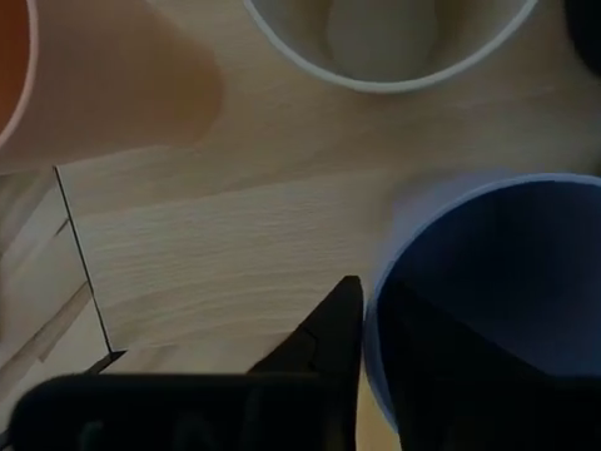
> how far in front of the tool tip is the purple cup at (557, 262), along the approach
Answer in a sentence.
Ignoring sideways offset, the purple cup at (557, 262) is ahead of the fingertips along the gripper's pointing direction by 23 millimeters.
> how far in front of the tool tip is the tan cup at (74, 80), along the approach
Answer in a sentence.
Ignoring sideways offset, the tan cup at (74, 80) is ahead of the fingertips along the gripper's pointing direction by 10 millimeters.
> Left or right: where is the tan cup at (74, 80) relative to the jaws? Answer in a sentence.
The lateral correction needed for the tan cup at (74, 80) is to the left.
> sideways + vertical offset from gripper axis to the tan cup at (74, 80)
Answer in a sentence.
It's 76 millimeters left and 56 millimeters up in the gripper's frame.
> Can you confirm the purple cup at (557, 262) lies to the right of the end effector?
Yes
